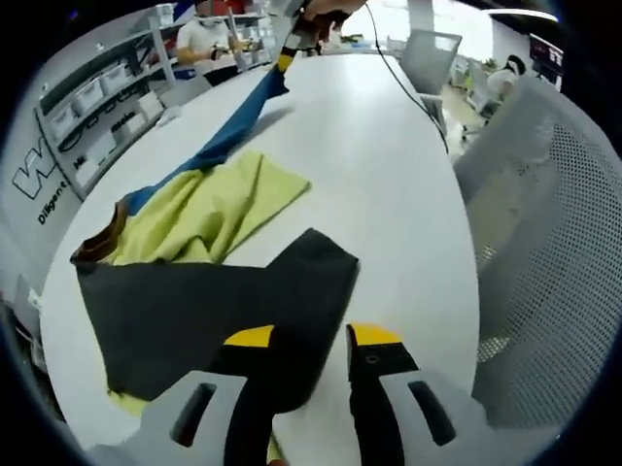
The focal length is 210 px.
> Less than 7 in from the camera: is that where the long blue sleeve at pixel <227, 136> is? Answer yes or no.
no
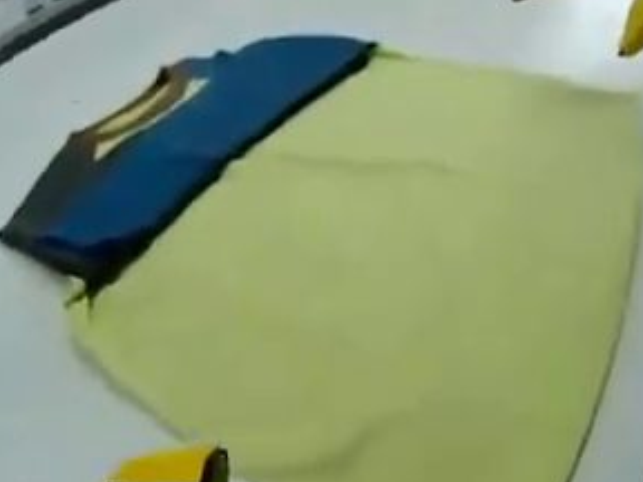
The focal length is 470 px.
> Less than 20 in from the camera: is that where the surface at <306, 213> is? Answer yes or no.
yes
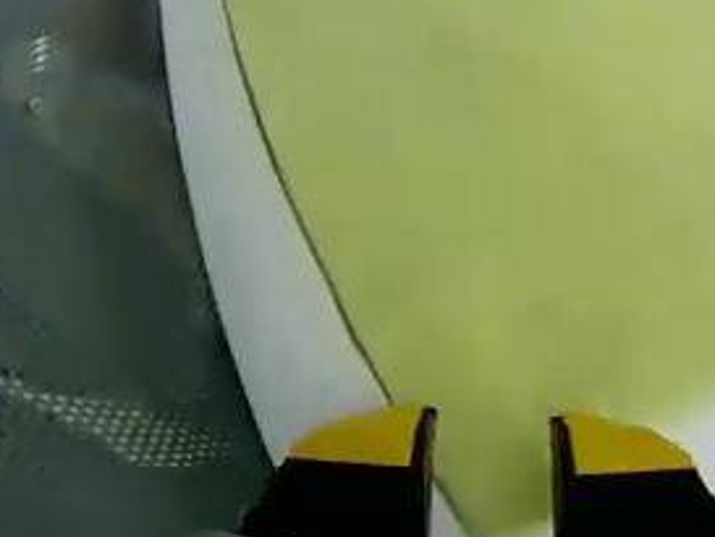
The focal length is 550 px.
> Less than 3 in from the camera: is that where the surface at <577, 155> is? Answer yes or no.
no
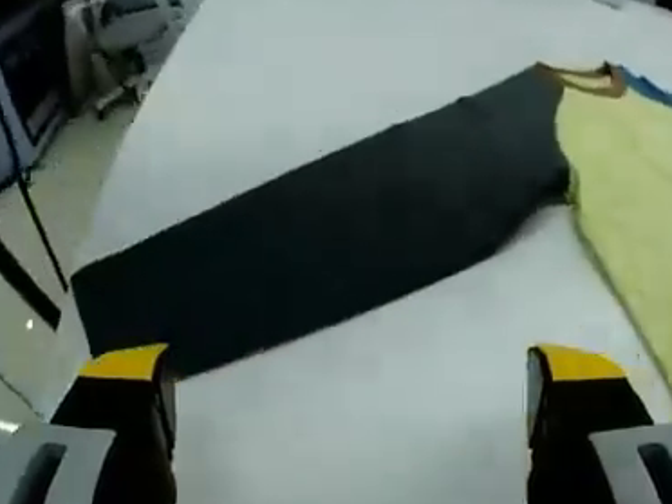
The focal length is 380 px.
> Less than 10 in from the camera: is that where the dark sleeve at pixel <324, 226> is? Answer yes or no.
yes
